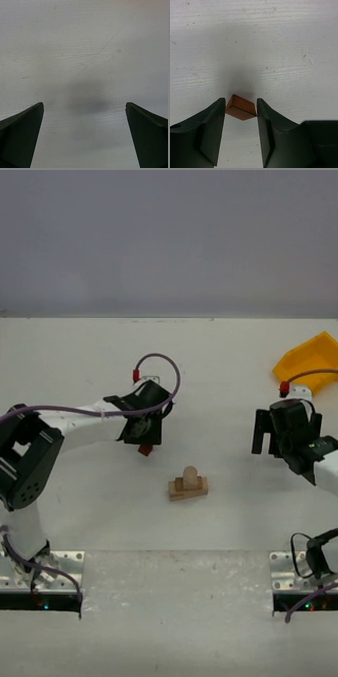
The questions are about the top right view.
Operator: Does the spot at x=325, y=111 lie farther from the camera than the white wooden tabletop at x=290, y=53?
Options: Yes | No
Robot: Yes
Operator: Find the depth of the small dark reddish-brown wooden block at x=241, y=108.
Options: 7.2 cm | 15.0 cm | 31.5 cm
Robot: 15.0 cm
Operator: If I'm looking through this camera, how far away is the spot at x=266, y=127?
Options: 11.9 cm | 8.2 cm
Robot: 8.2 cm
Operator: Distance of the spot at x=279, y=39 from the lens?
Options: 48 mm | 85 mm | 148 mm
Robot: 148 mm
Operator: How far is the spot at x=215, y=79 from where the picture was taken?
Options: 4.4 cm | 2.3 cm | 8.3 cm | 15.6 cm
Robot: 15.6 cm
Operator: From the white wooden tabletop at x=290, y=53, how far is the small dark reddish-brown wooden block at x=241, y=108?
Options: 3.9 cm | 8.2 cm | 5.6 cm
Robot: 8.2 cm
